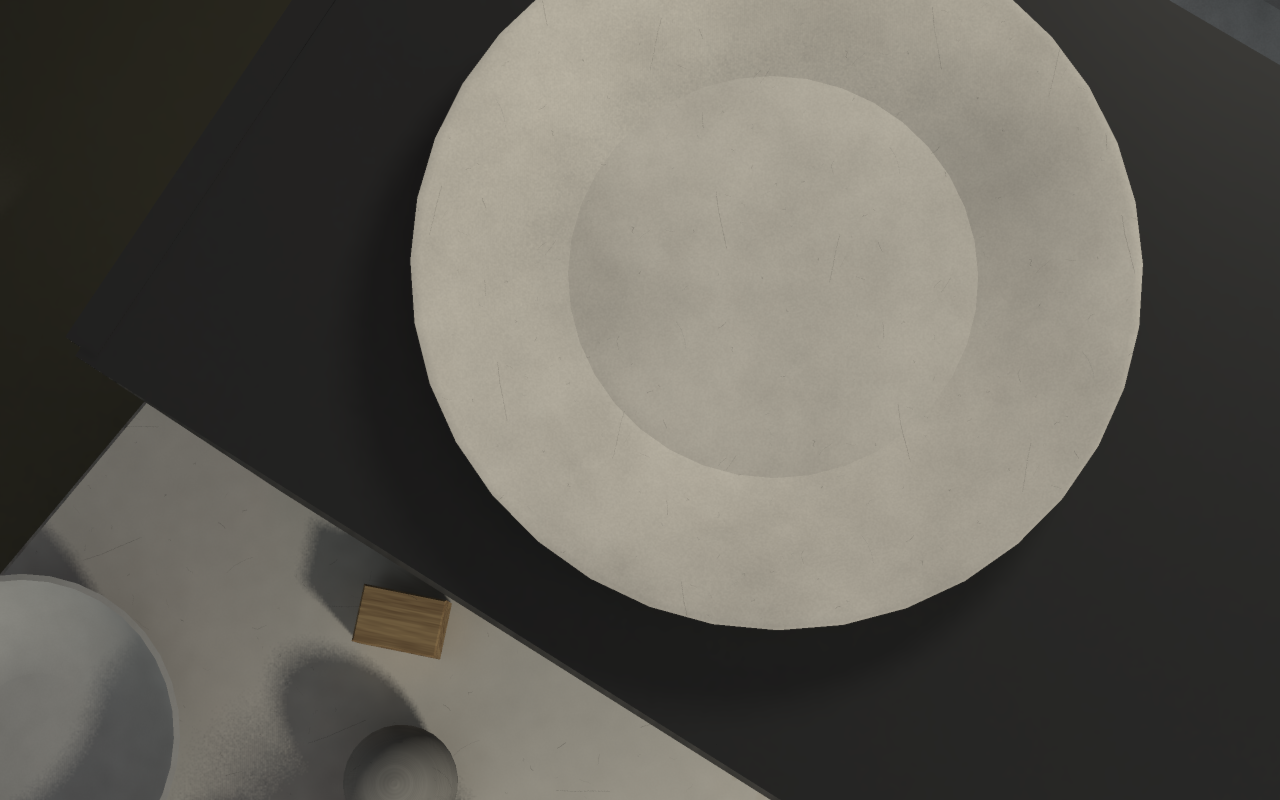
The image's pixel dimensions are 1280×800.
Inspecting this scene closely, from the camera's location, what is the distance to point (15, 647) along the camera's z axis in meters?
1.110

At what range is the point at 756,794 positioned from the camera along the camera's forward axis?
43.52 inches

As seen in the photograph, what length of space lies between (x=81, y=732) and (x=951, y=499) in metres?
0.576

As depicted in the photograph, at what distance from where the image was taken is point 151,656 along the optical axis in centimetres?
107.8

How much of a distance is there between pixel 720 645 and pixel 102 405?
3.418 ft

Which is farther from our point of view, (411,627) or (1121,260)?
(411,627)

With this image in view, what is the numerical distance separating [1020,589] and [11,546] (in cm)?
116.0

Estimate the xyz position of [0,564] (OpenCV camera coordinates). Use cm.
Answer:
(-50.1, 12.9, 169.9)

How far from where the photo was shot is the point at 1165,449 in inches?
28.22

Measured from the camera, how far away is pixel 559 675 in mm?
1114

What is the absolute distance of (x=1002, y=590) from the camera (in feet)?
2.329

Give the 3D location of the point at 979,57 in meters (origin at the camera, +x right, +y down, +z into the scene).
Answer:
(0.113, -0.114, 0.721)

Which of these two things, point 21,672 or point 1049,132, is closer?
point 1049,132

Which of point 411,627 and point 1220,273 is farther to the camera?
point 411,627

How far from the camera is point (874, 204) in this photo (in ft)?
2.379

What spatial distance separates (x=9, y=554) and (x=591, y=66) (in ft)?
3.654

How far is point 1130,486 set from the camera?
2.346 feet

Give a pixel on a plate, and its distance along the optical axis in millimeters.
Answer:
(776, 293), 720 millimeters
